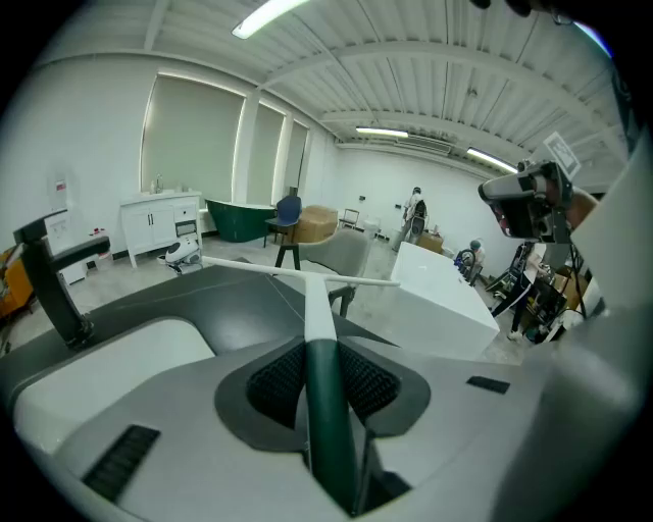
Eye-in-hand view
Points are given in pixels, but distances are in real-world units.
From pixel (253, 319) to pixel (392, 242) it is 14.3 ft.
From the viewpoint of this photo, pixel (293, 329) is 0.8 ft away.
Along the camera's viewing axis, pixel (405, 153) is 11.0 ft out.
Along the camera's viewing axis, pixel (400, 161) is 12.3 ft out.
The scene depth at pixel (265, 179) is 10.3 ft.
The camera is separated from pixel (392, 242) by 13.3 ft.
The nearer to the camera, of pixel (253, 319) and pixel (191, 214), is pixel (253, 319).
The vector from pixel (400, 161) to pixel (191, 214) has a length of 16.6 ft.
